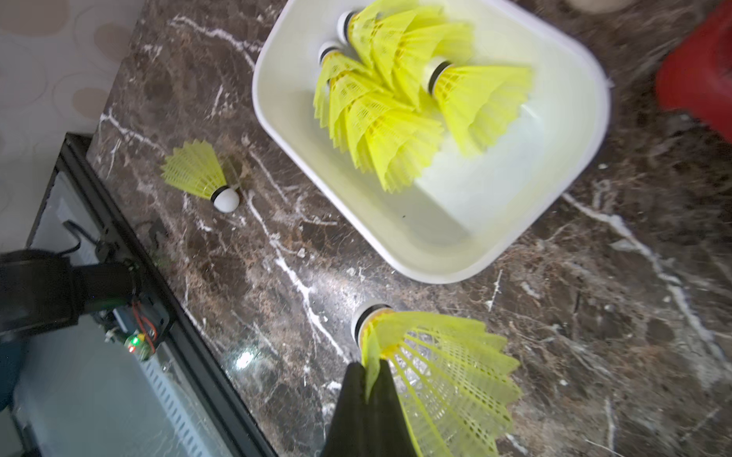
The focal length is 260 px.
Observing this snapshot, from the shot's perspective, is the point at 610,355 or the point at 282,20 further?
the point at 282,20

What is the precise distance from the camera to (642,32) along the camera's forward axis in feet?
0.599

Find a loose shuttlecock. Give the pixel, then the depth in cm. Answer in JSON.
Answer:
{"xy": [201, 175], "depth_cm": 30.0}

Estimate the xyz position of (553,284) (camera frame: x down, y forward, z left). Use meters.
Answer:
(0.041, 0.205, -0.147)

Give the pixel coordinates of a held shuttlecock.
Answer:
[432, 369]

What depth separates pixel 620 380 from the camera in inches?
7.49

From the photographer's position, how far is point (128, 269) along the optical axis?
387 millimetres

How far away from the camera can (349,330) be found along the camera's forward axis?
10.68 inches

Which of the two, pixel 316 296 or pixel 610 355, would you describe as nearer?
pixel 610 355

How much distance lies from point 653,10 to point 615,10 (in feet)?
0.073

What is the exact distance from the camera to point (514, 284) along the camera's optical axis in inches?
8.48

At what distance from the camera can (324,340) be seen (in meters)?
0.284

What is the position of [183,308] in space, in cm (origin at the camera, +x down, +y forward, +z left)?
(10.5, 37.3, 25.8)

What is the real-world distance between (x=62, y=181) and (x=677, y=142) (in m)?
0.827

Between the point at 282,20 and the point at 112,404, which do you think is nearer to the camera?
the point at 282,20

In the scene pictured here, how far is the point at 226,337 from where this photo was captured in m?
0.340

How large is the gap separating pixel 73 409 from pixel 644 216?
0.841 meters

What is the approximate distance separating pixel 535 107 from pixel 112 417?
0.698 meters

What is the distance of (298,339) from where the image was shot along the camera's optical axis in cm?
29.7
